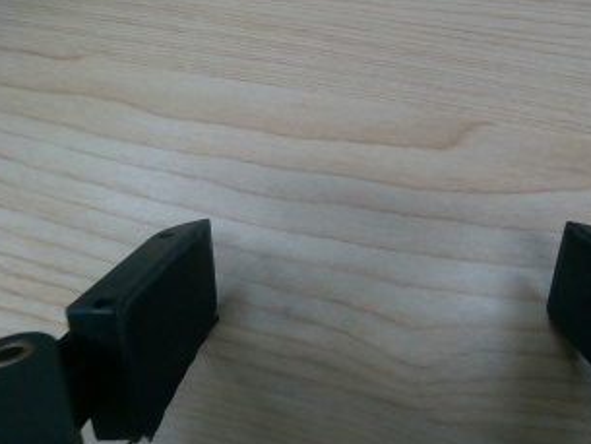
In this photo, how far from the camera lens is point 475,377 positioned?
9.1cm

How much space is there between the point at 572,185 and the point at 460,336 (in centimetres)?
5.7

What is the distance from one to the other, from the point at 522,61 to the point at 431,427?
0.12 metres

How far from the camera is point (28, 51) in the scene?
0.511ft

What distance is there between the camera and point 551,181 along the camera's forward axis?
11.2cm

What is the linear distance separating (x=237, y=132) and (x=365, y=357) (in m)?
0.07

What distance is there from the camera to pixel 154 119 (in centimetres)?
13.5

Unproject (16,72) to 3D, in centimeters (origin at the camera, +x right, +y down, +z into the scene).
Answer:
(-9.2, -5.0, 15.1)

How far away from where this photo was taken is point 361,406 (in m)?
0.09

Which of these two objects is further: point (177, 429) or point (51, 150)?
point (51, 150)

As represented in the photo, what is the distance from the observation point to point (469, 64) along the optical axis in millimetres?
136

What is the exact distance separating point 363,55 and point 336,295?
85 millimetres

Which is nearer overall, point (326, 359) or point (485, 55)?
point (326, 359)

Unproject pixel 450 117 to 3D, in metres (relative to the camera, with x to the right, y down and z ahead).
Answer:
(0.048, -0.032, 0.126)

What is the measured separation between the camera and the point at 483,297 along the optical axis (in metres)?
0.10

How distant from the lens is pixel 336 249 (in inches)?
4.27

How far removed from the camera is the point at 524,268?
0.10m

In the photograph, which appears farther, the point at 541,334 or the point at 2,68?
the point at 2,68

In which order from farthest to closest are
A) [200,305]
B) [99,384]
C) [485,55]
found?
[485,55]
[200,305]
[99,384]

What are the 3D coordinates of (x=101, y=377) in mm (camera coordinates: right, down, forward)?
(-28, 23, 64)

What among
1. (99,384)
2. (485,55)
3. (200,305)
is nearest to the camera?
(99,384)

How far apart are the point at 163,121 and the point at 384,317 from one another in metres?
0.09
